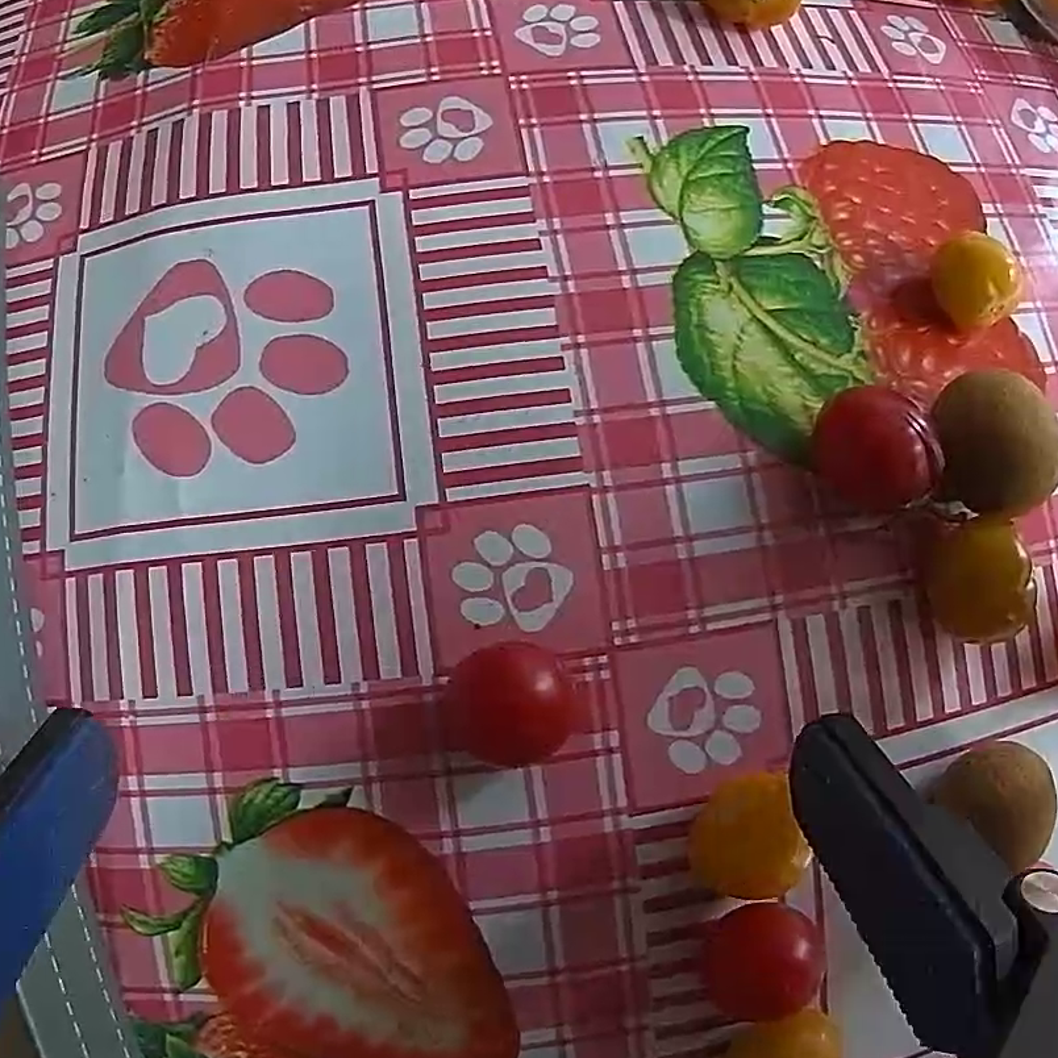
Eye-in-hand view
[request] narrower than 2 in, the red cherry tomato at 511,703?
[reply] yes
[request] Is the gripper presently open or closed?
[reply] It is open.
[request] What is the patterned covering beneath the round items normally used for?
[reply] Covering and protecting a surface.
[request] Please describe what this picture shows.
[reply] The picture shows small red, yellow and brown round fruits resting on a pink checked covering printed with paw prints and strawberries, with the two dark jaws of a gripper visible at the lower edges.
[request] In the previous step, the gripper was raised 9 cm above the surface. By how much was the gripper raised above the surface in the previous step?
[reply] 9 cm.
